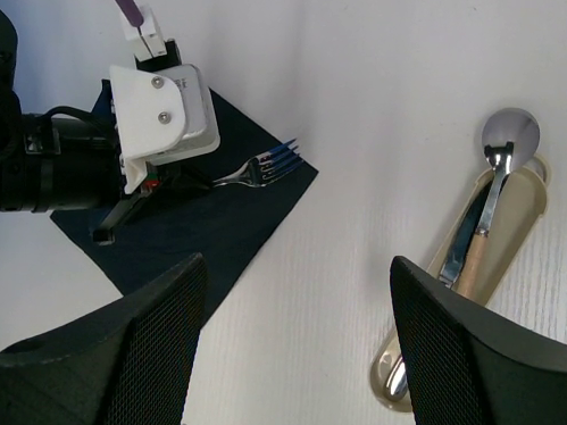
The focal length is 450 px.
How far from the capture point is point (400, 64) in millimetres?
349

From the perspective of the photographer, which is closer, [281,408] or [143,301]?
[143,301]

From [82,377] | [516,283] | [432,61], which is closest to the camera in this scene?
[82,377]

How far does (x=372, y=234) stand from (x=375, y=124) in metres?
0.088

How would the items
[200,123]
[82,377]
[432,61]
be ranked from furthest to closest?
[432,61] > [200,123] > [82,377]

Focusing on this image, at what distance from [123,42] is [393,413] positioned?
1.352 ft

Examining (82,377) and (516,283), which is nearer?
(82,377)

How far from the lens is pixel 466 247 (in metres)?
0.314

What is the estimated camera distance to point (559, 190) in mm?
303

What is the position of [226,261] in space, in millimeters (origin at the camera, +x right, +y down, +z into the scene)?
(-48, 42, 385)

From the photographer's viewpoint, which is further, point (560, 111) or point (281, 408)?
point (281, 408)

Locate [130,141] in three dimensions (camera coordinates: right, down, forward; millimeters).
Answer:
(-74, -34, 218)

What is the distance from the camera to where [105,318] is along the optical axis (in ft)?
0.299

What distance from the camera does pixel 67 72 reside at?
0.458m

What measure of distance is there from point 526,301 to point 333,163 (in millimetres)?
175

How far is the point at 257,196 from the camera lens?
0.379 meters

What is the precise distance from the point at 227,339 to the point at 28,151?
0.710 feet

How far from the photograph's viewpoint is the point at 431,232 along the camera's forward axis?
0.331m

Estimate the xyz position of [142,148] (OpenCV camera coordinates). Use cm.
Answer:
(-6.8, -3.1, 21.7)

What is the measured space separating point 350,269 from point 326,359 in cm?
7.4

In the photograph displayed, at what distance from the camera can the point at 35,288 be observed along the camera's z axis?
0.453 metres

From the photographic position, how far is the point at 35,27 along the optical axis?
1.567ft

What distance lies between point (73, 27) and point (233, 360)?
36.8 cm
